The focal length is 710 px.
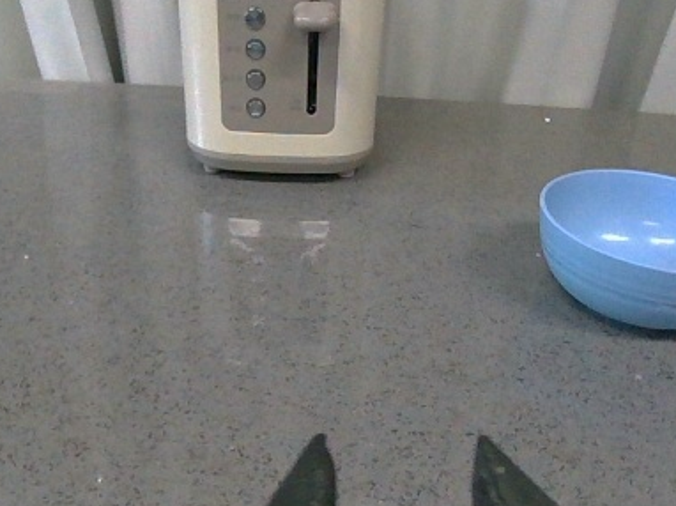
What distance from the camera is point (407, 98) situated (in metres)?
0.798

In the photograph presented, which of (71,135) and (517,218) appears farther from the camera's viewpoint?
(71,135)

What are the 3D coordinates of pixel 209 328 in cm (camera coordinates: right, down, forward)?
(-7.1, 4.2, 38.7)

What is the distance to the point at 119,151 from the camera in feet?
2.030

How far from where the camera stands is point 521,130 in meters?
0.720

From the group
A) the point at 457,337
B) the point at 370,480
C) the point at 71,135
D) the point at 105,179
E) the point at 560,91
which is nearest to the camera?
the point at 370,480

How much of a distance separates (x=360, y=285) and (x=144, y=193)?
20.4 centimetres

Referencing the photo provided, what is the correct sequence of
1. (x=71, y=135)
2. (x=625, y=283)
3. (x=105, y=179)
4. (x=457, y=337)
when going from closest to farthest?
(x=625, y=283), (x=457, y=337), (x=105, y=179), (x=71, y=135)

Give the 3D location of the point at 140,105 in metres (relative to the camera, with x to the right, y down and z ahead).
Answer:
(-0.203, -0.151, 0.737)

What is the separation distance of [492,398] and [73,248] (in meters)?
0.284

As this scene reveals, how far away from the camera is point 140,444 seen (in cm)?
30.5

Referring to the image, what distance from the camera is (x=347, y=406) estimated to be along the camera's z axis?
1.099 feet

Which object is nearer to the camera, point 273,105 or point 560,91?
point 273,105

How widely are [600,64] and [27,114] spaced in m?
0.600

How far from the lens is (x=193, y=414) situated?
0.324m

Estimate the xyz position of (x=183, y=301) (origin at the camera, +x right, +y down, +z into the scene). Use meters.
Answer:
(-0.090, 0.029, 0.409)

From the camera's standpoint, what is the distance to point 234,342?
0.376m

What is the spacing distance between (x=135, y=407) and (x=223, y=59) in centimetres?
28.3

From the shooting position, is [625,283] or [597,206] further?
[597,206]

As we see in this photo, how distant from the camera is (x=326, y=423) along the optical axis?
32.3cm

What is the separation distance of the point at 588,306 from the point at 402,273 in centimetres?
11.4

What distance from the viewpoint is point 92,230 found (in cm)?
48.4

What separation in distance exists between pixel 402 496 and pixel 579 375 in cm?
13.2
